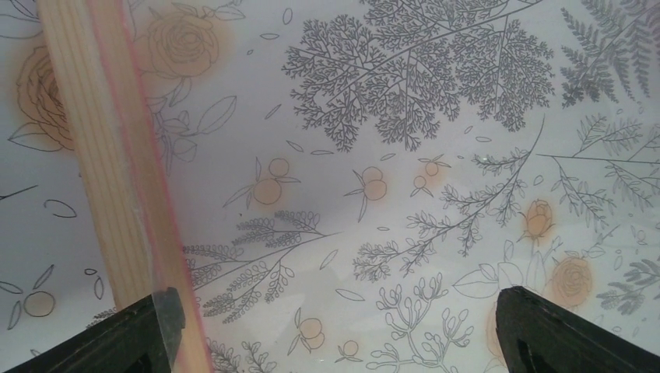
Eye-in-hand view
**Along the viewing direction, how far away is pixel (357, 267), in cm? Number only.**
14.8

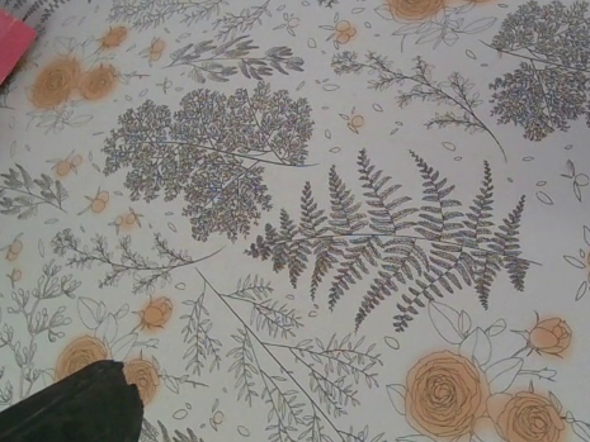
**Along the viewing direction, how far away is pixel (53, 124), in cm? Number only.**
42.5

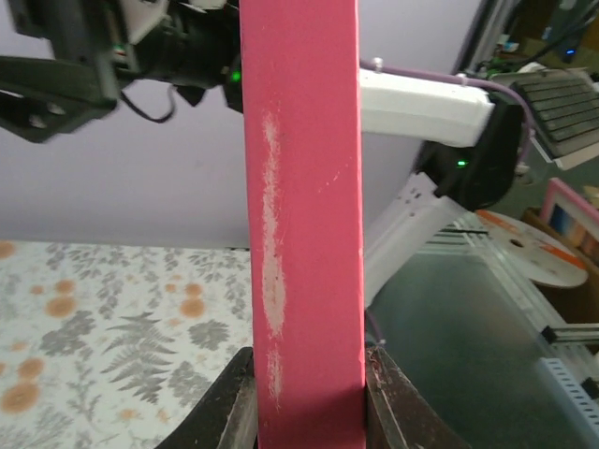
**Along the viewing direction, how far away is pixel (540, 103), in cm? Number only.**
68.8

